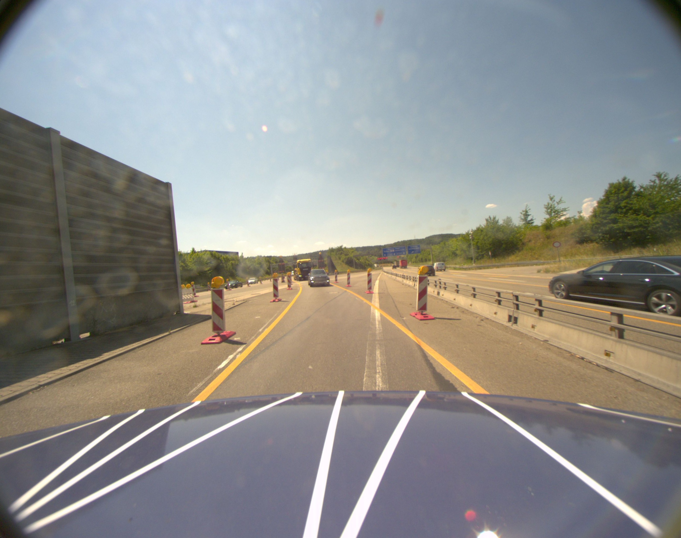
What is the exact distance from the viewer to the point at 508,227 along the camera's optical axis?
5095cm

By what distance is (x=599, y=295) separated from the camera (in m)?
7.30

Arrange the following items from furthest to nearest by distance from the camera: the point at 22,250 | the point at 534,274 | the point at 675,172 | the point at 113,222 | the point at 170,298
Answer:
the point at 675,172
the point at 534,274
the point at 170,298
the point at 113,222
the point at 22,250

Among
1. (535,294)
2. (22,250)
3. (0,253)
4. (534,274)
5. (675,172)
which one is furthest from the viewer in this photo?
(675,172)

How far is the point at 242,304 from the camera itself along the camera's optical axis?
1304cm

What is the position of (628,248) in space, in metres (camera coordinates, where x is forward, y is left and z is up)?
(31.23, -37.48, 3.06)

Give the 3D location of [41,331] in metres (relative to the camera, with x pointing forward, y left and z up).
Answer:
(5.90, 7.41, -1.48)

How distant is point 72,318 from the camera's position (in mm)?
6550

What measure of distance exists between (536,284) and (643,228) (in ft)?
102

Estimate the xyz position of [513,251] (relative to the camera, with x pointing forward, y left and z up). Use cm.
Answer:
(4757, -3416, 398)

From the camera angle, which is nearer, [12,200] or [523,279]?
[12,200]

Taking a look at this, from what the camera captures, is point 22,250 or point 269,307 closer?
point 22,250

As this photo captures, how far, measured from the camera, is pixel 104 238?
7.69 meters

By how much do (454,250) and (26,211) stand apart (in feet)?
272

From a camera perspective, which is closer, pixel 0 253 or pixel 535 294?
pixel 0 253

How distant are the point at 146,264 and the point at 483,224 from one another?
63603 mm

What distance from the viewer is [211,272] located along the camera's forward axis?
3025 inches

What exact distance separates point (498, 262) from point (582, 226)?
1257 centimetres

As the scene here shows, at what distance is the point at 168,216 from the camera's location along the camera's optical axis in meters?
10.4

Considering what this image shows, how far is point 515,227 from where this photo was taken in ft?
181

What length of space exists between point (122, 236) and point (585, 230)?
2247 inches

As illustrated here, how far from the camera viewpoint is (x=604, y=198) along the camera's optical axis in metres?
33.8

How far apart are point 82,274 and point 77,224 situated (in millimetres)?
1461
